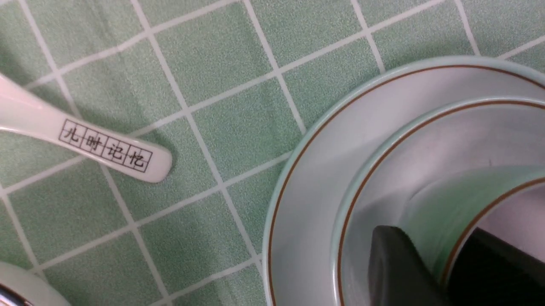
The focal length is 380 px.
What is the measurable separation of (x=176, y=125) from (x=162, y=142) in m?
0.010

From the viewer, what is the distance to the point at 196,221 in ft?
0.586

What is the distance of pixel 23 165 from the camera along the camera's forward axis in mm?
170

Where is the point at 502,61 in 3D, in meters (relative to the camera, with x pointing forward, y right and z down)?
(0.169, 0.100, -0.042)

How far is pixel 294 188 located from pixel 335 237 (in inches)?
1.16

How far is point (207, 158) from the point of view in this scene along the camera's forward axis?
0.580 feet

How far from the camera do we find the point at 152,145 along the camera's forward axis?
0.555 feet

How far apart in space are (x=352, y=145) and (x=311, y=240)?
4.5cm

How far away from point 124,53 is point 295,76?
77 millimetres

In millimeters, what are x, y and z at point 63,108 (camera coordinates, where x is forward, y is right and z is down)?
(169, -92, -22)

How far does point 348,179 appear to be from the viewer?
169 millimetres

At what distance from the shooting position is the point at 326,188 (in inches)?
6.58

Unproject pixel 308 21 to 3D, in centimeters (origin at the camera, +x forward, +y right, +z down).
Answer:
(17.8, 1.6, -6.3)

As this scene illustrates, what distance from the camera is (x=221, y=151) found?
0.177m

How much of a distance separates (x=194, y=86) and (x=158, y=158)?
0.120 feet

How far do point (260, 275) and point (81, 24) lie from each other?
0.455 ft

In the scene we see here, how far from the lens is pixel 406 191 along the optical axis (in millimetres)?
179

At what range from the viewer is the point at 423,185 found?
181 mm
